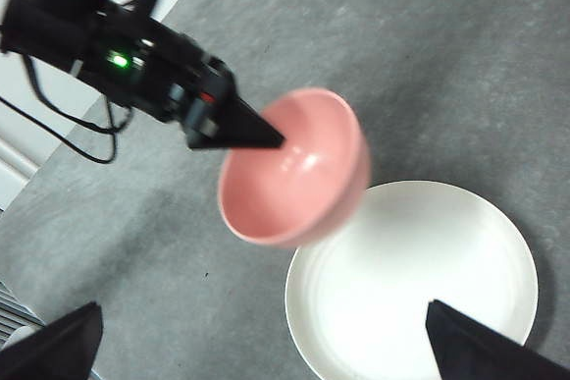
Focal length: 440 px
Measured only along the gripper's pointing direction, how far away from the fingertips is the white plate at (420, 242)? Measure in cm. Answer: 25.7 cm.
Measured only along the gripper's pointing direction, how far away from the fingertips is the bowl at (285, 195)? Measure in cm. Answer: 27.0 cm.
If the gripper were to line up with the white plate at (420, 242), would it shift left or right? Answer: Right.
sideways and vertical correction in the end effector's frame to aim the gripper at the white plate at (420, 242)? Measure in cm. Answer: Right by 14.1 cm and down by 10.0 cm.
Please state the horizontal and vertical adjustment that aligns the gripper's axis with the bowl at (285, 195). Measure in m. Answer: Right by 0.020 m and down by 0.061 m.
